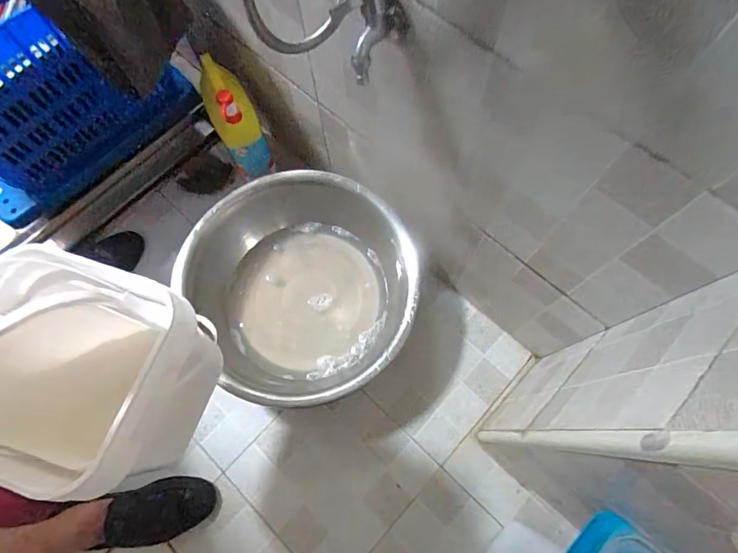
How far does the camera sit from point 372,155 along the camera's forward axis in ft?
2.582

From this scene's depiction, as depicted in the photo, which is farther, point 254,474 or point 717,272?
point 254,474

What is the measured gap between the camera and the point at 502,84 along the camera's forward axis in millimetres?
534

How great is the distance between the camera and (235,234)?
0.855 meters

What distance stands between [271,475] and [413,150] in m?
0.664

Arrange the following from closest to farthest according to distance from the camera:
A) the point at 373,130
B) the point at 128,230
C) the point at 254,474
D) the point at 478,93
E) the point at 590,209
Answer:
the point at 590,209
the point at 478,93
the point at 373,130
the point at 254,474
the point at 128,230

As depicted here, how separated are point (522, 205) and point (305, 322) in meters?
0.516

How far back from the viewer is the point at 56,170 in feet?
2.716

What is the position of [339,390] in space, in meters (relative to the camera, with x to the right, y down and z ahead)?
(-0.051, 0.197, 0.752)

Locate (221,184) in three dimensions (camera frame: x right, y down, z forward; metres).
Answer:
(-0.353, -0.222, 1.041)

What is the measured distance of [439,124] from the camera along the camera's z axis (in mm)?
650

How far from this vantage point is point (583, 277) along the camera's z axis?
0.582 metres

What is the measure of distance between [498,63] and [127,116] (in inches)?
29.32

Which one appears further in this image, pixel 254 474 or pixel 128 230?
pixel 128 230

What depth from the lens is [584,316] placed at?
64.9 cm

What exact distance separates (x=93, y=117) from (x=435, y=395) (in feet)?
2.782

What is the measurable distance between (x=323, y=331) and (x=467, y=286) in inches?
12.30

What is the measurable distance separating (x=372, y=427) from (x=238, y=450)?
0.884ft

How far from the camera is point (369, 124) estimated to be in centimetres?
71.3

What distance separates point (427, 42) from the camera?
1.630 feet

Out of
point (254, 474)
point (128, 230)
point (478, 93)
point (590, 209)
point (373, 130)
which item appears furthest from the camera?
point (128, 230)

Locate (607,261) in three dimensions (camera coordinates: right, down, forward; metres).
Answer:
(0.283, -0.018, 0.515)
